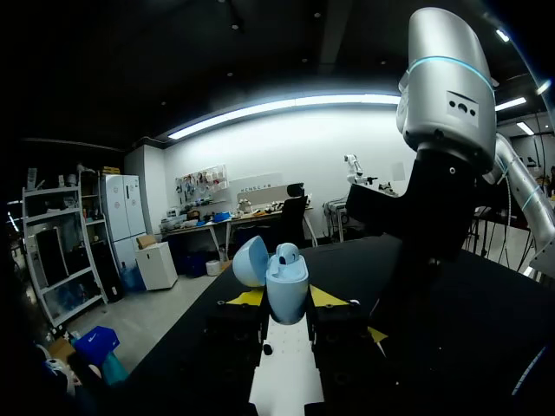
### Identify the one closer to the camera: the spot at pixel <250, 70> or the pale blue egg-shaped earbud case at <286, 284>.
The pale blue egg-shaped earbud case at <286, 284>

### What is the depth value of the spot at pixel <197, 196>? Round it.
314 cm

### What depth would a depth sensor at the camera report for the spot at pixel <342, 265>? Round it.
44 cm

